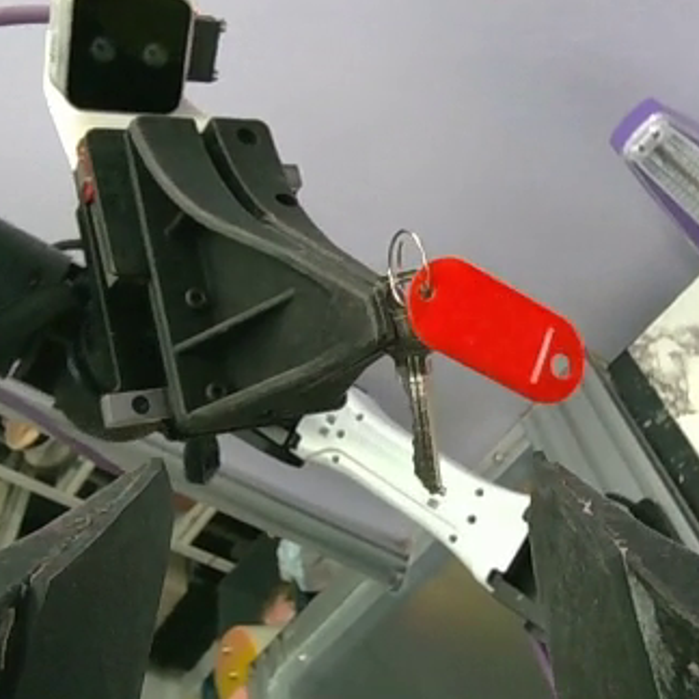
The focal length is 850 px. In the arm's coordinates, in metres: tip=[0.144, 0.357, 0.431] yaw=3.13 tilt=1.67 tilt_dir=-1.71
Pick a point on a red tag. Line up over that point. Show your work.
Red tag: pixel (471, 318)
Spot straight below the gripper: right of the picture
Error right in the picture ≈ 0.016 m (measured parallel to the ground, though from here the point appears left of the landing spot)
Error up in the picture ≈ 0.047 m
Picture right, in the arm's axes = (cos(yaw), sin(yaw)) = (cos(3.13), sin(3.13)) = (-1.000, 0.012)
Picture up, in the arm's axes = (-sin(yaw), cos(yaw)) = (-0.012, -1.000)
Move = error right * picture right + error up * picture up = 0.016 * (-1.000, 0.012) + 0.047 * (-0.012, -1.000) = (-0.017, -0.047) m
Target = tip + move = (0.144, 0.357) + (-0.017, -0.047) = (0.127, 0.310) m
Distance to move = sqrt((-0.017)^2 + (-0.047)^2) = 0.050 m
Already lined up (within 0.02 m)? 0.050 >= 0.02, so no
